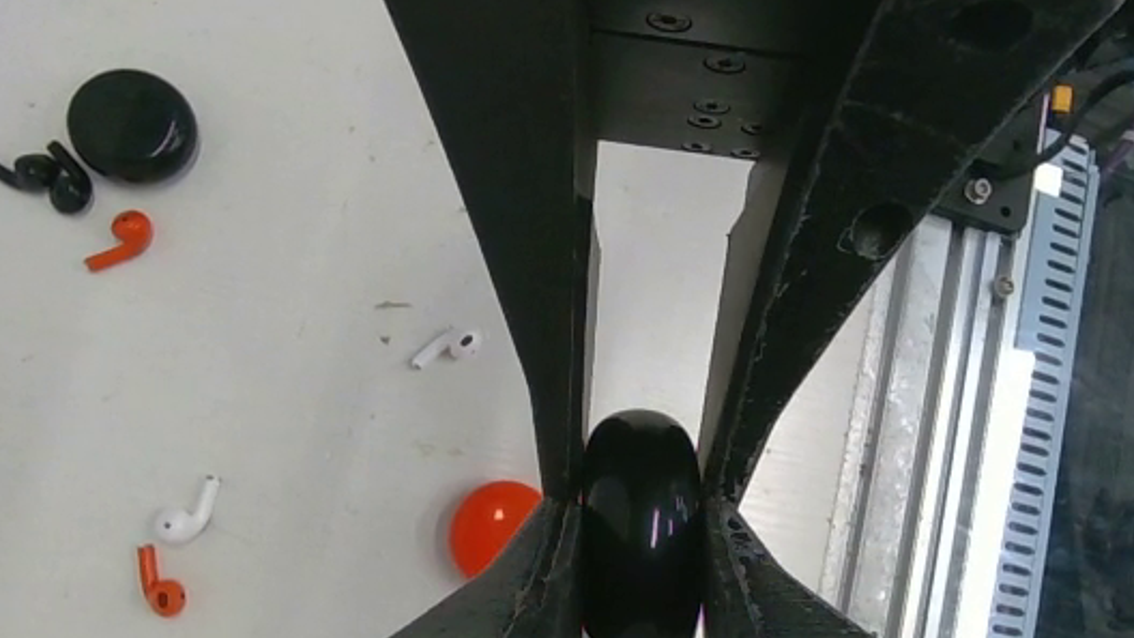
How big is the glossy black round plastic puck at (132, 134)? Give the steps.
Real span ≈ 4.7 cm
Opposite edges: (132, 69), (132, 181)
Apparent span = 181 − 69 = 112 px
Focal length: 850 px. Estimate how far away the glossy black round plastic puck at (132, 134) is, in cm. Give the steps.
Depth = focal length × real span / apparent span = 850 × 4.7 / 112 = 35.7 cm
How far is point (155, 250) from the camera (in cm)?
36.6
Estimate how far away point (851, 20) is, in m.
0.086
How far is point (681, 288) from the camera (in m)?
0.420
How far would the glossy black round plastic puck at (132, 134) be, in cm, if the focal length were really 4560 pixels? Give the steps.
Depth = focal length × real span / apparent span = 4560 × 4.7 / 112 = 191.4 cm
